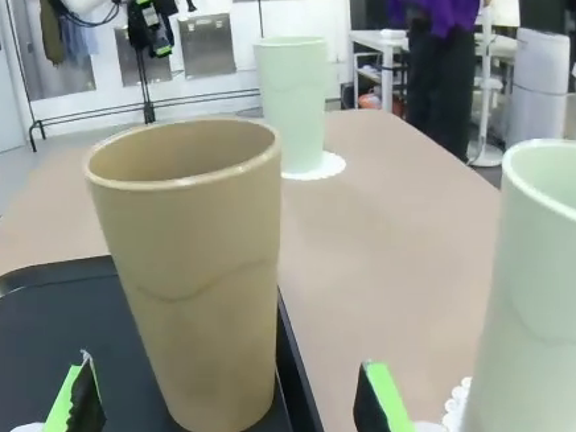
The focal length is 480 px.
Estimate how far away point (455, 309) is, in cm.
32.3
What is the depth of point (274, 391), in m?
0.277
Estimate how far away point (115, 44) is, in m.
3.557
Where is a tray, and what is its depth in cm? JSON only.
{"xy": [12, 345], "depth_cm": 33.4}
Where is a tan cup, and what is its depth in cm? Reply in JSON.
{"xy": [185, 193], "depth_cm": 16.8}
